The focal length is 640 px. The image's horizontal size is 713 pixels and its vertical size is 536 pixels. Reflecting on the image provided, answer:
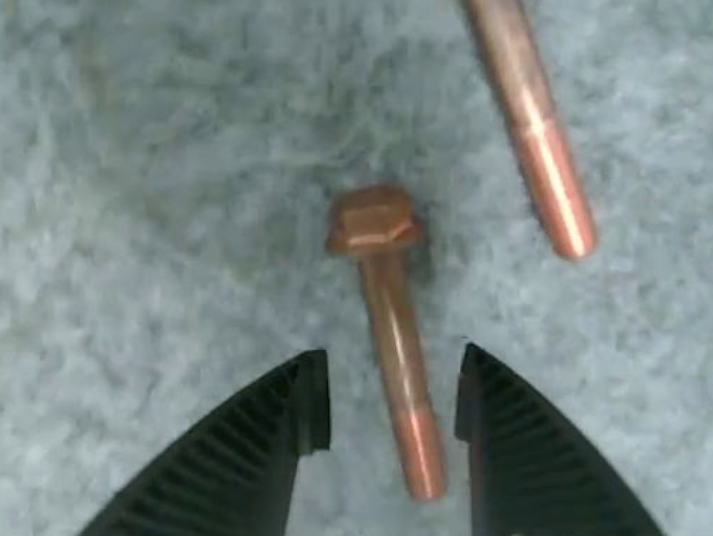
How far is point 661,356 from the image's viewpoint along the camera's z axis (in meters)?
0.144

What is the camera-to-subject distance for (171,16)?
128mm

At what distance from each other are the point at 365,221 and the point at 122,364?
7.0 cm

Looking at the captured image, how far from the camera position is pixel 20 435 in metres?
0.159

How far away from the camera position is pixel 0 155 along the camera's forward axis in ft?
0.453

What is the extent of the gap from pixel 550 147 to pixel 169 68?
0.078 m

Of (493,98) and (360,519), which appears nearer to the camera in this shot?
(493,98)

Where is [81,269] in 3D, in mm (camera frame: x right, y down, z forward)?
(-62, 0, 145)

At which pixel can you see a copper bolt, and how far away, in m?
(389, 331), 0.136 m

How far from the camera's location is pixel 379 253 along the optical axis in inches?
5.04

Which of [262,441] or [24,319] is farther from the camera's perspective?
[24,319]

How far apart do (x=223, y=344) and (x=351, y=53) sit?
0.071 meters

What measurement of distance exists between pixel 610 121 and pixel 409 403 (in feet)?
0.237

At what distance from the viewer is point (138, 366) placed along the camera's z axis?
15.2 cm

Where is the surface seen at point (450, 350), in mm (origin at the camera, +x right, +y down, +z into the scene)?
(22, 19, 147)

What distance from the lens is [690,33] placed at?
123 millimetres

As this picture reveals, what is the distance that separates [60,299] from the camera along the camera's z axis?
5.81 inches

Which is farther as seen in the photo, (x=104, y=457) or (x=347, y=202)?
(x=104, y=457)
